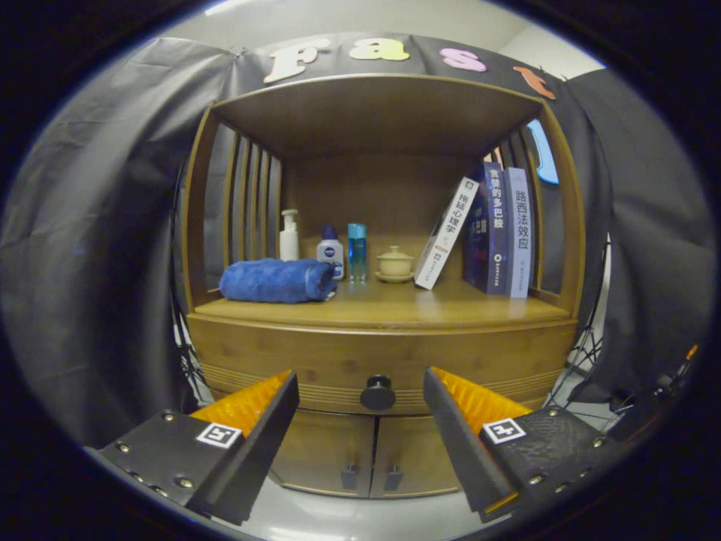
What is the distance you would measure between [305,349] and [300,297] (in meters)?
0.097

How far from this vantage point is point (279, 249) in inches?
21.50

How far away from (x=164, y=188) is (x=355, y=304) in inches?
28.53

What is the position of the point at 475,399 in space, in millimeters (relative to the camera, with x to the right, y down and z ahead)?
(56, 72, 95)

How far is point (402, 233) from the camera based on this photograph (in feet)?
1.944

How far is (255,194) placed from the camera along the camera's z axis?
1.517 feet

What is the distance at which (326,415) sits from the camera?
270 millimetres

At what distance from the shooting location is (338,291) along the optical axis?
42.9cm

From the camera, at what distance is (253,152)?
43.7cm

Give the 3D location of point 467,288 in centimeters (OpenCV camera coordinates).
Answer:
(20.7, 3.9, 44.3)

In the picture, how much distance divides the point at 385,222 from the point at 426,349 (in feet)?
1.371

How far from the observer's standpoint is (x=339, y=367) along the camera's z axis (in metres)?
0.262

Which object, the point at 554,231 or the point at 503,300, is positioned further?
the point at 554,231

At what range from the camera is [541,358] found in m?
0.237

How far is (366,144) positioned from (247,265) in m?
0.413

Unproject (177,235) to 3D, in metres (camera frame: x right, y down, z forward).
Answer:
(-0.565, -0.131, 0.601)

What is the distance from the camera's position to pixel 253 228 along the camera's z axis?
462mm

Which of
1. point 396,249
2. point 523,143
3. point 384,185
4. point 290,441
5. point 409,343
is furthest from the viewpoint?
point 384,185

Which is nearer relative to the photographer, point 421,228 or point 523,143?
point 523,143

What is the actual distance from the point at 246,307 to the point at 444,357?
26.8 centimetres

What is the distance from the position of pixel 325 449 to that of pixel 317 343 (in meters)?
0.231

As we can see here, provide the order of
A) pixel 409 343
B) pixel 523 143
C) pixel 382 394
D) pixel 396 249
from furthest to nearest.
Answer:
pixel 396 249 > pixel 523 143 > pixel 409 343 > pixel 382 394

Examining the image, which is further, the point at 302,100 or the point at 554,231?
the point at 554,231
